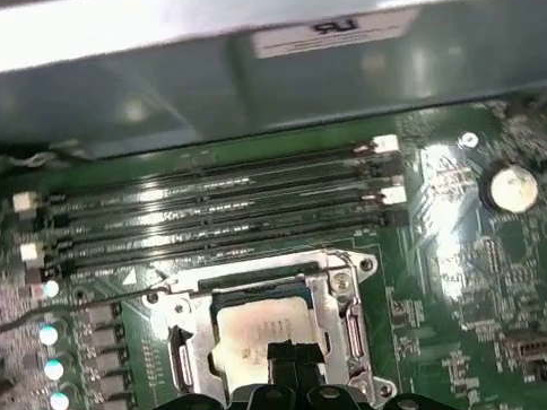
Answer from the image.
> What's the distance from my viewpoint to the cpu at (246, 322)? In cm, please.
19.0 cm
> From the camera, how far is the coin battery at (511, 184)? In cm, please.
19.0 cm
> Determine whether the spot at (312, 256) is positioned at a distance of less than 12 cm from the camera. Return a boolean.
false
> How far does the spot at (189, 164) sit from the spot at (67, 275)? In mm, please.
72 mm
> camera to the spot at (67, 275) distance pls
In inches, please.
7.6 in
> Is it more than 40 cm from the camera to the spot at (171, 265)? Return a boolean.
false
